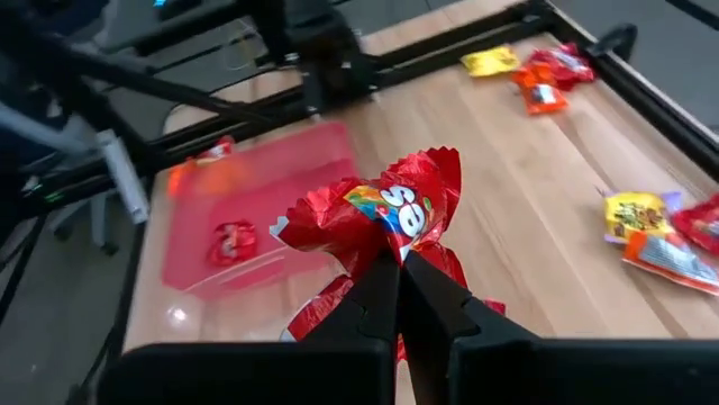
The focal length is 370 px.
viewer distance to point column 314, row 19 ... 527 millimeters
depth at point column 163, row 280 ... 417 millimeters
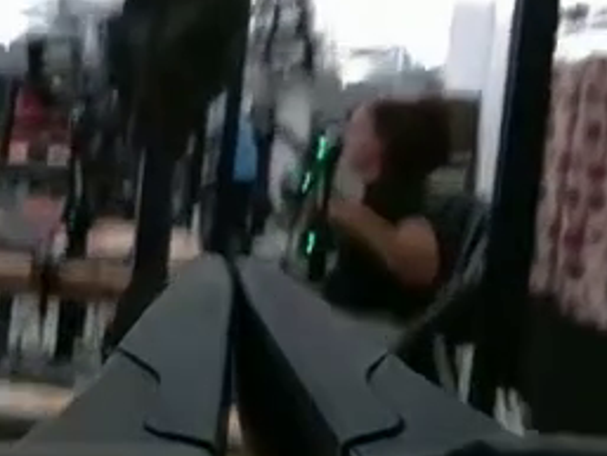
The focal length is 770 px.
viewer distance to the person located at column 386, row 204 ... 2309 millimeters
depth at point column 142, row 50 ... 431 millimeters
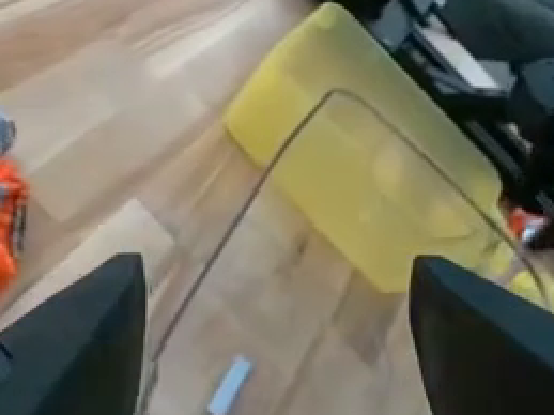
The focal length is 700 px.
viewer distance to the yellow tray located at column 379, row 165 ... 427 millimeters
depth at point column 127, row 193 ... 380 millimeters
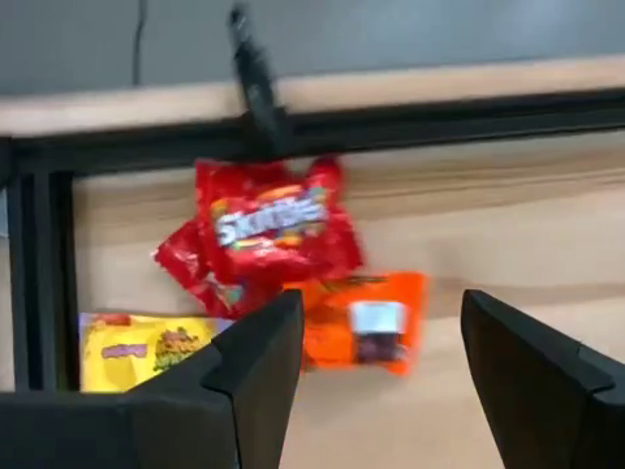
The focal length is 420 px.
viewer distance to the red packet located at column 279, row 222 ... 207 millimeters
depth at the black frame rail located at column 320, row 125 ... 220 millimeters
